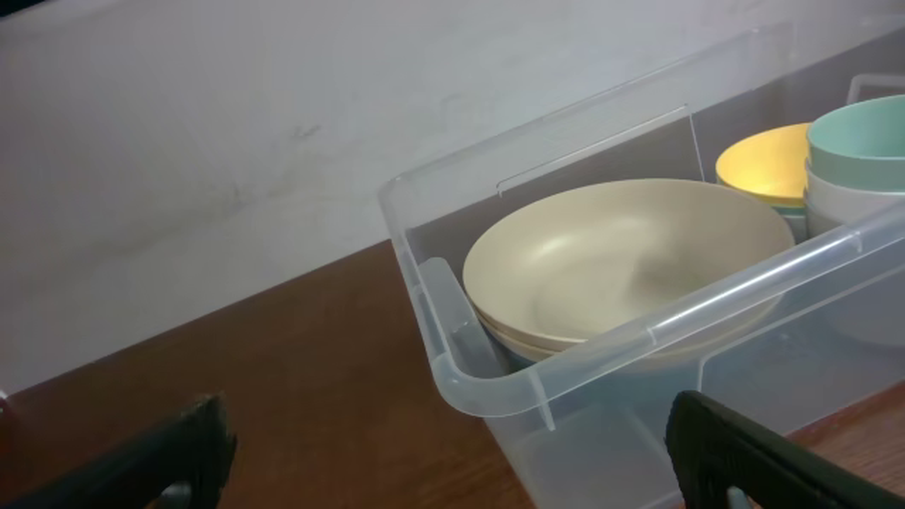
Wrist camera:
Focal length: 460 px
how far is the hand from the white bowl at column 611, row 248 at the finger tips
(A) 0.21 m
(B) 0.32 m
B
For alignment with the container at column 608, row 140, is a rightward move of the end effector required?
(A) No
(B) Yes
B
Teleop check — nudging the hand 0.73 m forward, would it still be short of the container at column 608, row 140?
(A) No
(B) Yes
A
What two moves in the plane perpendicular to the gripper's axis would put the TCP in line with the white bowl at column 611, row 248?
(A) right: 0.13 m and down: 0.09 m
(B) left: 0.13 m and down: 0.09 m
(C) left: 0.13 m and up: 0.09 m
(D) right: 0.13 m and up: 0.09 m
A
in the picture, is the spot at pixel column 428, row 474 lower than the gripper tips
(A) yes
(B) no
A
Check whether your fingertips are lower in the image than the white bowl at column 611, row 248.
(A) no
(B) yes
B
